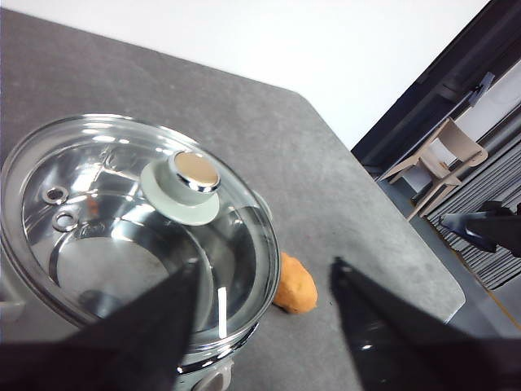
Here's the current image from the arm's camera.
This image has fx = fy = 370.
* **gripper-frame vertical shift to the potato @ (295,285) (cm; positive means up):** -21.5
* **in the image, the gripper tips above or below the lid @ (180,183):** below
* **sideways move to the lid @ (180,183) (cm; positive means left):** 6.5
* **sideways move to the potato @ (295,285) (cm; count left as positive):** -3.8
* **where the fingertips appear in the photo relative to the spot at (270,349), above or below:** above
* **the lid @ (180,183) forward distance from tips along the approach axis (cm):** 14.8
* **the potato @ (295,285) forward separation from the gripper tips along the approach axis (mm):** 308
